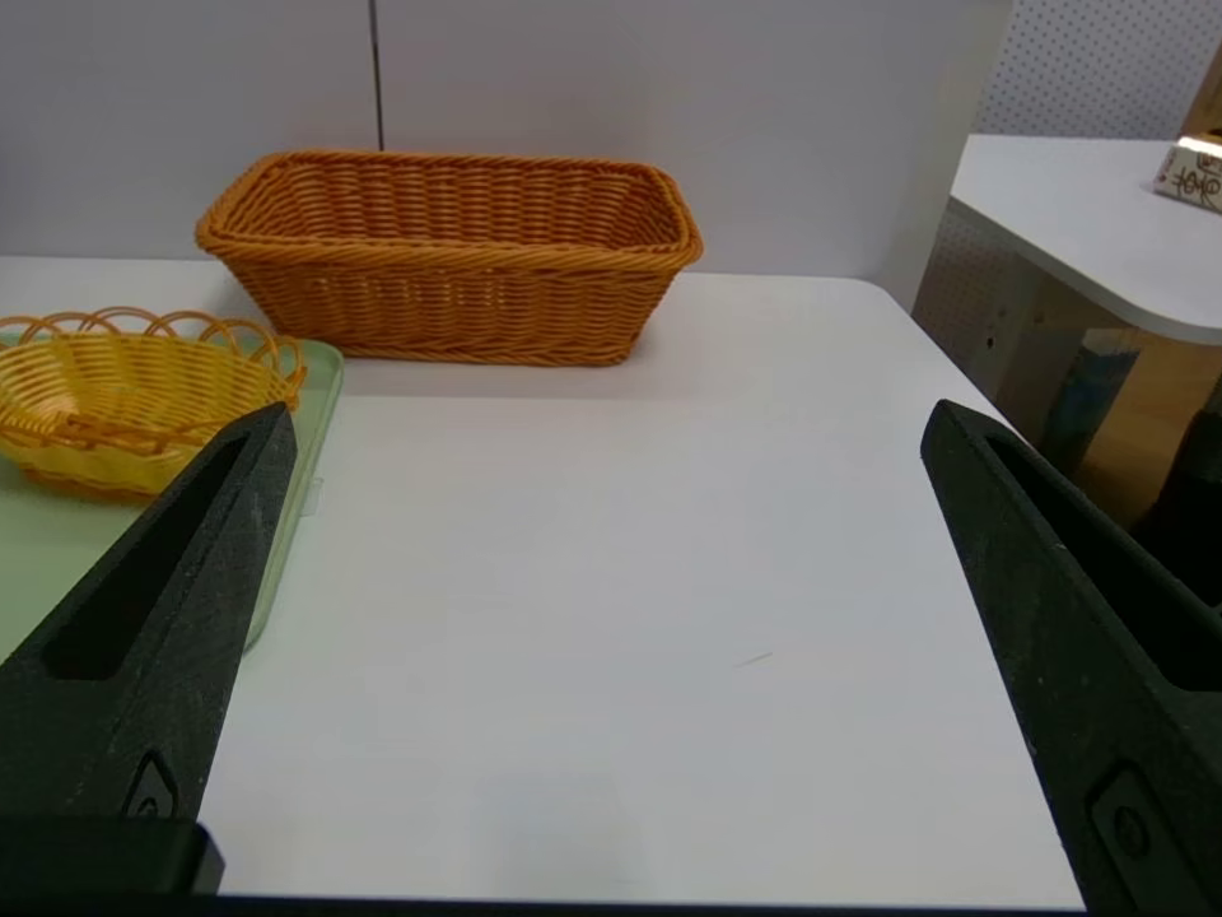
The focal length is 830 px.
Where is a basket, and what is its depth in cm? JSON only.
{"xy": [469, 259], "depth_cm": 45.1}
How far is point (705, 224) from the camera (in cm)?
64.7
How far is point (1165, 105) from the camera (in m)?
1.183
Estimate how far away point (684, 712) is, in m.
0.308
